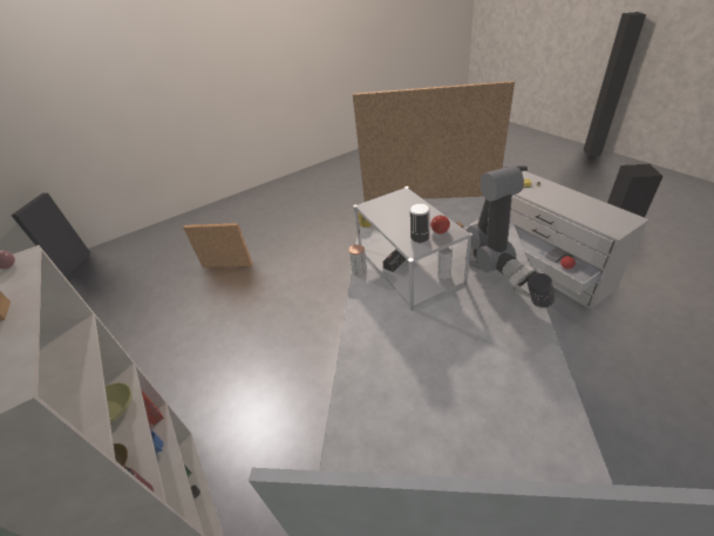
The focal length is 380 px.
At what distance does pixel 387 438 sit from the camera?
1057mm

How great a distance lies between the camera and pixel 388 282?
152.7 centimetres

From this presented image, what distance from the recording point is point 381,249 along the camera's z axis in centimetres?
167.4

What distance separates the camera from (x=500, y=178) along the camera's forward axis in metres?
1.232

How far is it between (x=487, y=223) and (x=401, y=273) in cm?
38.3

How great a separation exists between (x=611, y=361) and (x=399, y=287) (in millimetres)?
1512

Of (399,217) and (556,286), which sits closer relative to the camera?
(399,217)

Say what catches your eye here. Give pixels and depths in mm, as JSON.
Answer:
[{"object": "can", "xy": [358, 259], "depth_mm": 1517}]

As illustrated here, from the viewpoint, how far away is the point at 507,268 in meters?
1.326

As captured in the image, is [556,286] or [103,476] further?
[556,286]

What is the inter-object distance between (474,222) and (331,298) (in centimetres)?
133.8

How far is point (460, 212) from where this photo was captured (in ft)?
6.067

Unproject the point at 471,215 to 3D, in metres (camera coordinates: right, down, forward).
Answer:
(0.555, -0.256, 1.823)

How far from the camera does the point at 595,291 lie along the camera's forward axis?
234.6 cm

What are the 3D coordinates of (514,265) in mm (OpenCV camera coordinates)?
(546, -9, 1311)

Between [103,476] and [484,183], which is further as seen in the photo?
[484,183]

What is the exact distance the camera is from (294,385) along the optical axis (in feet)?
7.416

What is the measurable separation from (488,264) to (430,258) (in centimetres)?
27.4
